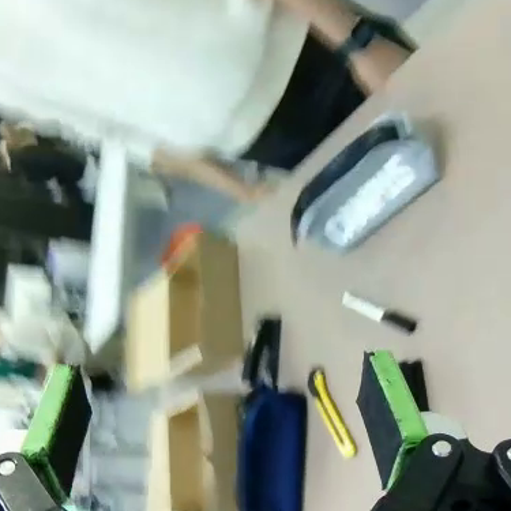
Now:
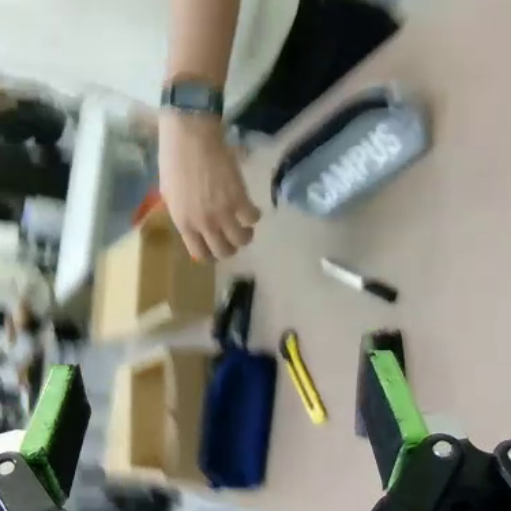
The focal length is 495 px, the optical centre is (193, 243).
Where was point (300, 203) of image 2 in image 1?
[319, 238]
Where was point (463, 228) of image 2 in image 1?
[481, 254]
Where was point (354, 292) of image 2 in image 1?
[375, 323]
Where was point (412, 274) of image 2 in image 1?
[433, 303]
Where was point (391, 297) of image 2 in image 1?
[411, 328]
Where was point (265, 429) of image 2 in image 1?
[297, 465]
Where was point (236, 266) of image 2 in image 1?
[262, 305]
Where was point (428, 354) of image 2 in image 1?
[453, 382]
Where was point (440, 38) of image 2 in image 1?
[446, 65]
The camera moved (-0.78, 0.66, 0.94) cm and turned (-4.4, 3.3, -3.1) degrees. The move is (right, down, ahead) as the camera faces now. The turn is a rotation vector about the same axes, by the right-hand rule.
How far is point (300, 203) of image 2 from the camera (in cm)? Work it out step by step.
Match in image 1: (319, 238)
Lens distortion: small
Without the rotation = (319, 238) rotated by (4.4, -3.3, 3.1) degrees = (291, 206)
Parallax in x = 291 - 300 = -9 px, too small to triangulate
Depth by eye ~ 64.1 cm
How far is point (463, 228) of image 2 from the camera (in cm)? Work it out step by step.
Match in image 1: (481, 254)
Lens distortion: too large to triangulate
Depth by eye ~ 44.0 cm
